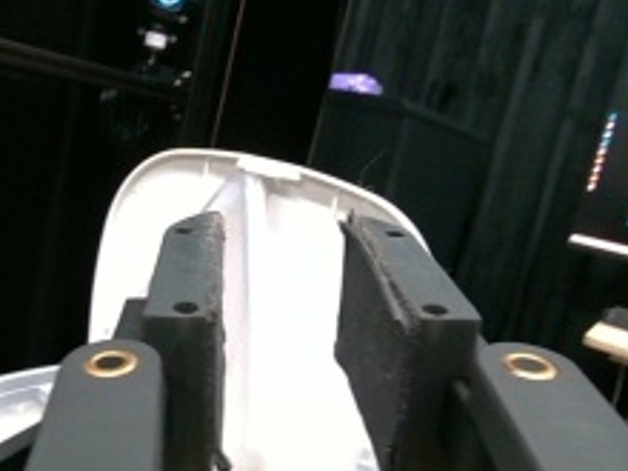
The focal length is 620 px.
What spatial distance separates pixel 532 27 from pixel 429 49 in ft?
1.023

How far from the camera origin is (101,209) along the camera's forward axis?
1.371m

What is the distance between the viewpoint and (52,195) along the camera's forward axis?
4.070 feet

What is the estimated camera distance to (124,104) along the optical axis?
1.329 metres

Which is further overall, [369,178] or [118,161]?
[369,178]

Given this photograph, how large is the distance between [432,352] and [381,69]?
7.279 ft

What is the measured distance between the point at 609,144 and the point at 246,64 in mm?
947

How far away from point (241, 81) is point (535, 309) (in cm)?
114.8

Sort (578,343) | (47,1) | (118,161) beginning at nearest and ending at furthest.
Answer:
(47,1)
(118,161)
(578,343)

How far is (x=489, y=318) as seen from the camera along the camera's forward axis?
2.069m

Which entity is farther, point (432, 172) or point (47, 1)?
point (432, 172)

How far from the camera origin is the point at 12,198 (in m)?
1.156

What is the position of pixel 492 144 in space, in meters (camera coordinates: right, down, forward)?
(0.552, -0.287, 2.050)

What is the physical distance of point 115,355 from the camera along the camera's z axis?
68mm

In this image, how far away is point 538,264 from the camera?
1994 millimetres

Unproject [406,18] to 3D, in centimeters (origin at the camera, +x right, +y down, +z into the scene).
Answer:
(30.3, -72.9, 215.5)

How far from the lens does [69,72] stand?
1175mm

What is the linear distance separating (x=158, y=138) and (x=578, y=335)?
1329 mm

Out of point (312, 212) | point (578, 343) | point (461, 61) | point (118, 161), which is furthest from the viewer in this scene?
point (461, 61)

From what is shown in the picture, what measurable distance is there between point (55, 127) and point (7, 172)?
0.461 ft

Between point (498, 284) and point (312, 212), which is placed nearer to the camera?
point (312, 212)

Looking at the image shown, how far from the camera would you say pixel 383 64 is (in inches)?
86.78

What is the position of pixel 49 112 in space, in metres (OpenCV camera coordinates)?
(-0.524, -0.244, 1.179)
